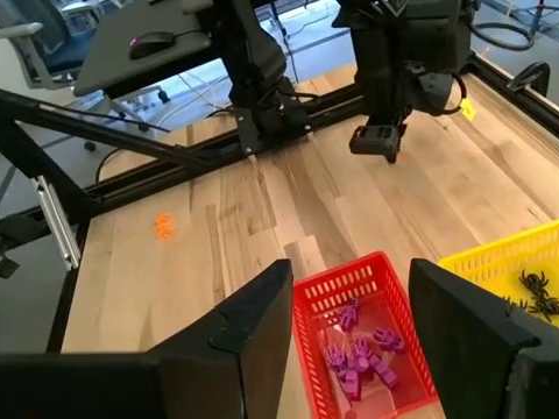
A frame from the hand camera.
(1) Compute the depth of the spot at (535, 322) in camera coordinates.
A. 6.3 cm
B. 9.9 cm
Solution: A
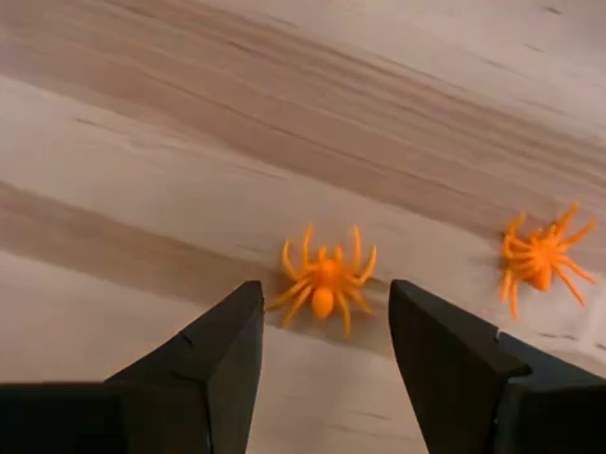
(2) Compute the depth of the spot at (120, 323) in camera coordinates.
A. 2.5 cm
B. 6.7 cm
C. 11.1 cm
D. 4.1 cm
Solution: C
